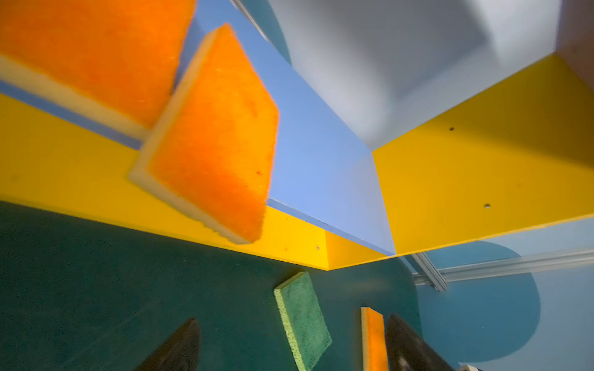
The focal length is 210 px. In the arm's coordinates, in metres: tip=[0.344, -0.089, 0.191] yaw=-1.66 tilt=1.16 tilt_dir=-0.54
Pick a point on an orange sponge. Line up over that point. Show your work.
Orange sponge: at (203, 165)
Going straight down, the gripper lands at: (158, 330)
Gap right in the picture ≈ -0.050 m (as if seen from straight overhead; perspective puts the point's pixel right of the landing spot)
Gap up in the picture ≈ 0.063 m
Picture right, in the arm's axes = (cos(yaw), sin(yaw)) = (cos(-1.66), sin(-1.66)) = (-0.089, -0.996)
Picture up, in the arm's axes = (-sin(yaw), cos(yaw)) = (0.996, -0.089)
Move = gap right · picture right + gap up · picture up = -0.050 · (-0.089, -0.996) + 0.063 · (0.996, -0.089) = (0.067, 0.044) m
Target = tip + move = (0.344, -0.089) + (0.067, 0.044) = (0.411, -0.045) m
Length of the move = √(0.067² + 0.044²) = 0.080 m
Lined up to begin with (within 0.02 m)? 0.080 ≥ 0.02, so no
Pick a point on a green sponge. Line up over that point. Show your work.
Green sponge: at (308, 335)
Going straight down, the gripper lands at: (158, 330)
Gap right in the picture ≈ 0.199 m
Gap up in the picture ≈ -0.007 m
Picture right, in the arm's axes = (cos(yaw), sin(yaw)) = (cos(-1.66), sin(-1.66)) = (-0.089, -0.996)
Picture up, in the arm's axes = (-sin(yaw), cos(yaw)) = (0.996, -0.089)
Move = gap right · picture right + gap up · picture up = 0.199 · (-0.089, -0.996) + (-0.007) · (0.996, -0.089) = (-0.025, -0.198) m
Target = tip + move = (0.344, -0.089) + (-0.025, -0.198) = (0.319, -0.287) m
Length of the move = √((-0.025)² + (-0.198)²) = 0.200 m
Lined up to begin with (within 0.02 m)? 0.200 ≥ 0.02, so no
